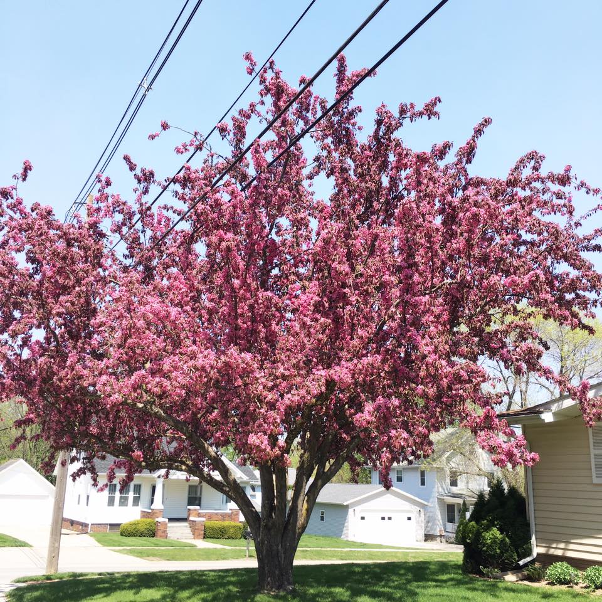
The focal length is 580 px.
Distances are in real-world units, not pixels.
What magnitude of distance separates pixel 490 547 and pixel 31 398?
10.3 m

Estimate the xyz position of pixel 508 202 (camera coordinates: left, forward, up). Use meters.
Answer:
(-4.13, 11.52, 1.97)

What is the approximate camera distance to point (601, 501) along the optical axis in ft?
39.3

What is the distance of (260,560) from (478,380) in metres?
5.63

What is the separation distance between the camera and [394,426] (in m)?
9.41

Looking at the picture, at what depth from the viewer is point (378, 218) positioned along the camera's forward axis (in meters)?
11.8

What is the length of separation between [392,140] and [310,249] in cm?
275

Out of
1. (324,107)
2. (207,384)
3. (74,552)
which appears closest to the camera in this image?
(207,384)

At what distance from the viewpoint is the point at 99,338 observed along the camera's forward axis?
1070 cm

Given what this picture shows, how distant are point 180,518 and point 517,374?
29035 mm

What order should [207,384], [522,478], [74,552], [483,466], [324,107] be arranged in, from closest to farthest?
[207,384], [324,107], [74,552], [522,478], [483,466]

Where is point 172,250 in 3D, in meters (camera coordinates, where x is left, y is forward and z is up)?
(2.69, 12.10, 1.06)

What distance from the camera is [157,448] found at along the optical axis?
38.9 feet

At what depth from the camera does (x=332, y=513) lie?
40562 mm

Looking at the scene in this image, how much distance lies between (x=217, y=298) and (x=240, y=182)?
2.68 m

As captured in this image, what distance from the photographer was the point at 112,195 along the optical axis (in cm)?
1312

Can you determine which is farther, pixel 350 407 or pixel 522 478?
pixel 522 478

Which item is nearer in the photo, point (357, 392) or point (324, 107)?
point (357, 392)

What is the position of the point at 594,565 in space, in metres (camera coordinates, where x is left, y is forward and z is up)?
(-5.83, 11.48, -5.27)

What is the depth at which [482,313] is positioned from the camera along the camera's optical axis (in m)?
10.8

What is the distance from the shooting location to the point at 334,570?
14.7 m

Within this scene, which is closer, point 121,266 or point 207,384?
point 207,384

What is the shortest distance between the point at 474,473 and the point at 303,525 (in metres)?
23.4
